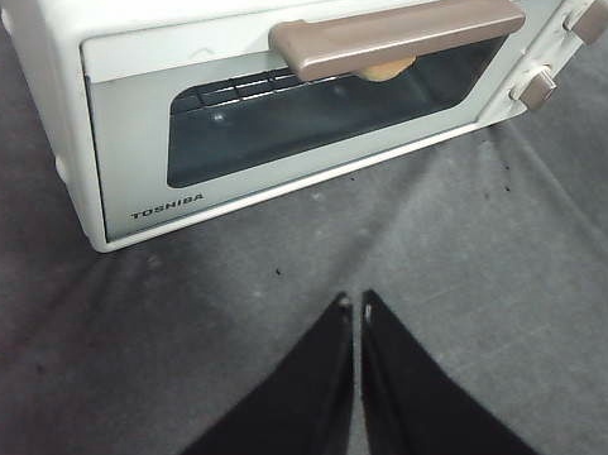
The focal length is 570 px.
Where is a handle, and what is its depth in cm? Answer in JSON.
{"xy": [344, 44], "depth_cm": 25.3}
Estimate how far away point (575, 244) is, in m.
0.487
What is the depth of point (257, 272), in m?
0.390
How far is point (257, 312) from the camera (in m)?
0.374
